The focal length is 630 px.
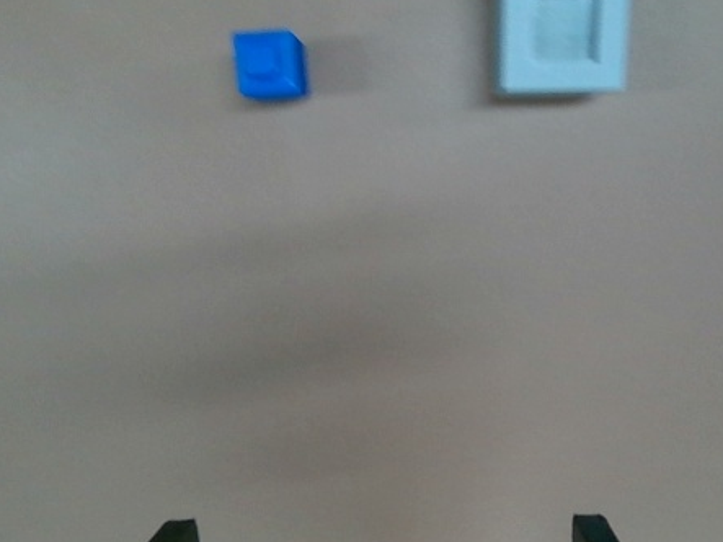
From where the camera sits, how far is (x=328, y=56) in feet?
1.805

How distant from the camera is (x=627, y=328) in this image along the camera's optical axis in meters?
0.566

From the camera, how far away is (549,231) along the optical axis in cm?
55.7

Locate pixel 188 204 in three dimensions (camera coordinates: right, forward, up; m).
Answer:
(-0.154, 0.590, 0.059)

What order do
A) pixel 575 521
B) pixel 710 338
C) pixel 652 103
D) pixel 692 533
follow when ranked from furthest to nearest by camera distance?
1. pixel 692 533
2. pixel 710 338
3. pixel 652 103
4. pixel 575 521

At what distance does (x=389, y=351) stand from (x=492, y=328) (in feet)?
0.326

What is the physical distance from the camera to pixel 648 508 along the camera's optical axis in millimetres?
600

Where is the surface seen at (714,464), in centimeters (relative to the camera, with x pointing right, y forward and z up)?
(35.1, 58.3, -19.3)

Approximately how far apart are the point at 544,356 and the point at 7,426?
53.3 centimetres

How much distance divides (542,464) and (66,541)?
50.1 cm

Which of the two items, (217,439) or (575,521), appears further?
(217,439)

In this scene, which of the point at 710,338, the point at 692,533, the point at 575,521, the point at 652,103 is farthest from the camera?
the point at 692,533

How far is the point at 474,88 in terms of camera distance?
542 millimetres

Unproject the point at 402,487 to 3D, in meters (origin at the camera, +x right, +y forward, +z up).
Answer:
(0.041, 0.624, -0.218)

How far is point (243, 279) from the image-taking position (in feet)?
1.963

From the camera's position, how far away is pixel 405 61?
544mm

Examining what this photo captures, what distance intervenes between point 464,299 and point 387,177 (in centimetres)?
13.2

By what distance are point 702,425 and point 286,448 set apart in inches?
16.18

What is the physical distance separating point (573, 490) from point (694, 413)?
141mm

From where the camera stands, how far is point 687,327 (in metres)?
0.559

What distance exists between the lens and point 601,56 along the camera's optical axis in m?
0.454

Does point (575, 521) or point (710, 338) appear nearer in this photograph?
point (575, 521)
